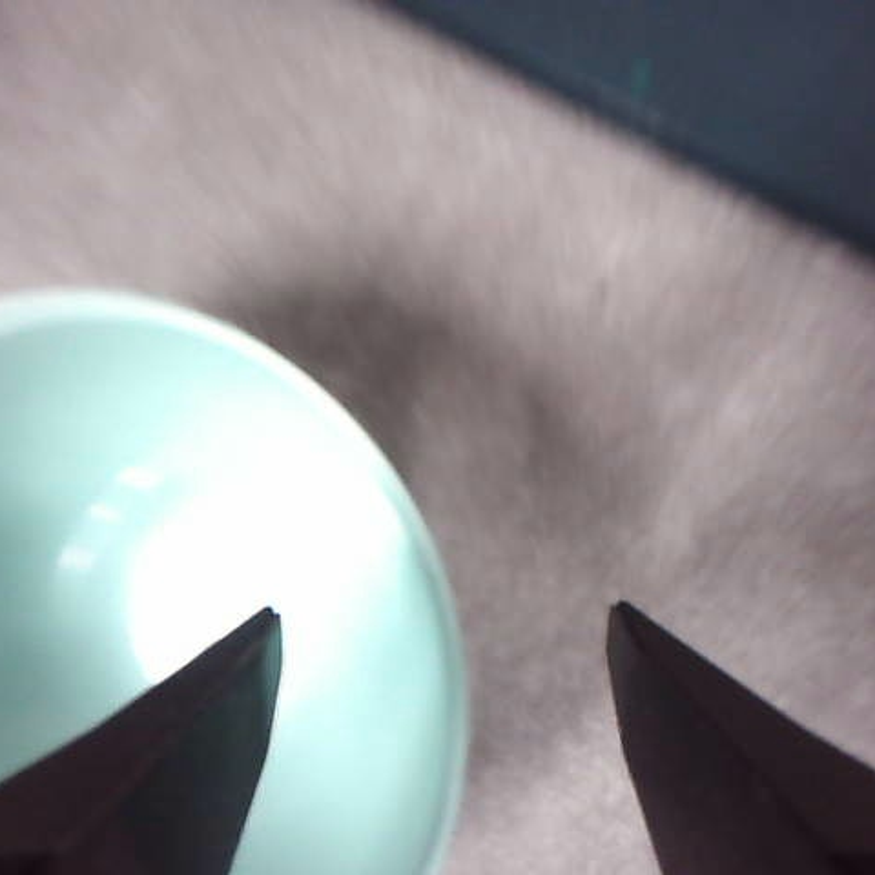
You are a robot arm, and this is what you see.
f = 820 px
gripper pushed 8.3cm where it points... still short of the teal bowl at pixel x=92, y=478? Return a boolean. False
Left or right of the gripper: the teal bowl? left
